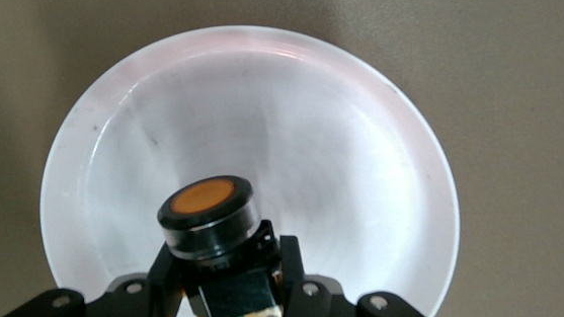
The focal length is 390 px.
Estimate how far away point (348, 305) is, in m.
0.12
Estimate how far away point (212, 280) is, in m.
0.13
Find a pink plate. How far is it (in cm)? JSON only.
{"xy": [339, 136], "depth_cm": 17.6}
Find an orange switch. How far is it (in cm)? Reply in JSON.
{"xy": [208, 217], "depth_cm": 12.6}
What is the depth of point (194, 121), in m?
0.18
